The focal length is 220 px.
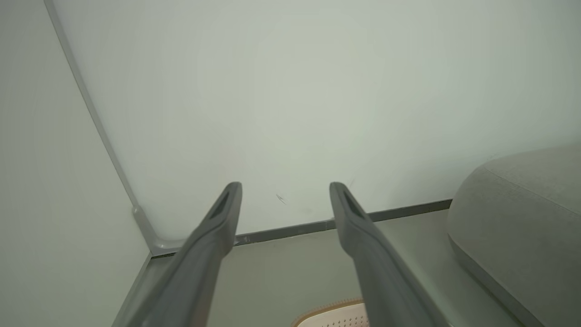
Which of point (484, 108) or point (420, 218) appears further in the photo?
point (420, 218)

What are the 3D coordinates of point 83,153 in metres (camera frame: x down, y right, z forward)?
(-0.054, -0.572, 0.586)

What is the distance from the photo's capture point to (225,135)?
2.354 feet

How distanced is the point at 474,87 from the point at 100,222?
1.242 meters

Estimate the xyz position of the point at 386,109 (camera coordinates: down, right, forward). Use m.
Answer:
(-0.212, 0.319, 0.731)

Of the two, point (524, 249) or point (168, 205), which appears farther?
point (168, 205)

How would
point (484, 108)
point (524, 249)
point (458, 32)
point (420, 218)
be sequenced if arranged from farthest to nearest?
point (420, 218), point (484, 108), point (458, 32), point (524, 249)

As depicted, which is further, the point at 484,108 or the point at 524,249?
the point at 484,108

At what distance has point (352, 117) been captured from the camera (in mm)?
732

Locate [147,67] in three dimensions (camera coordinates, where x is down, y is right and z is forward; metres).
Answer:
(-0.306, -0.414, 0.625)

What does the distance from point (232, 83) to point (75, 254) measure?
59.8 centimetres

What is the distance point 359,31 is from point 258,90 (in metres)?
0.342

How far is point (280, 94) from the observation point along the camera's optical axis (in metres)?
0.685

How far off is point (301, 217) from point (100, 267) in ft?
2.091

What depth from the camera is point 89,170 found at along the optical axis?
1.960 feet

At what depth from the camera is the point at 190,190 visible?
77.9 centimetres

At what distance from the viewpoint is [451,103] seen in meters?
0.742

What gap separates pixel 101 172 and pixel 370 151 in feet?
2.844

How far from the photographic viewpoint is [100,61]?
0.608 meters

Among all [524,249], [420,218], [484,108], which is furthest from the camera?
[420,218]

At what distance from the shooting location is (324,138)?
0.753 m

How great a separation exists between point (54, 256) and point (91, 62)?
0.529m

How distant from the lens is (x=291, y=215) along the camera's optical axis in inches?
34.05
